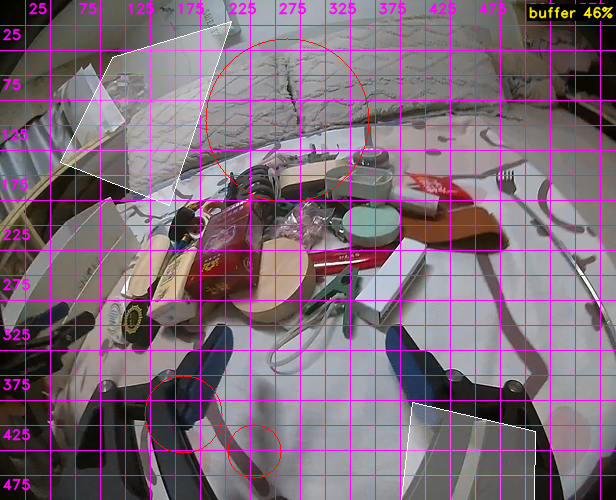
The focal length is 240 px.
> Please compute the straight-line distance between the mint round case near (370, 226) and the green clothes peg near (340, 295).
around 6.4 centimeters
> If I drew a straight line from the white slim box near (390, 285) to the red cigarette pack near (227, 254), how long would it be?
around 11.1 centimeters
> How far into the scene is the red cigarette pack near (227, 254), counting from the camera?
around 16.1 centimeters
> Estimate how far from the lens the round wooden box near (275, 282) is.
around 16.2 centimeters
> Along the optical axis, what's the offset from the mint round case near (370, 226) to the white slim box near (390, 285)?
around -4.4 centimeters
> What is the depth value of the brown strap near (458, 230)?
around 16.1 centimeters
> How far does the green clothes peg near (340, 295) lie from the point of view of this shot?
around 15.2 centimeters
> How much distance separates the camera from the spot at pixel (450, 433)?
around 4.5 centimeters
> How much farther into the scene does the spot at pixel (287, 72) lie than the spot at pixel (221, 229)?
around 37.5 centimeters
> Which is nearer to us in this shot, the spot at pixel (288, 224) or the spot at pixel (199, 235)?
the spot at pixel (288, 224)
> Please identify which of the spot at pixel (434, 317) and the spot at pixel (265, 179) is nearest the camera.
the spot at pixel (434, 317)
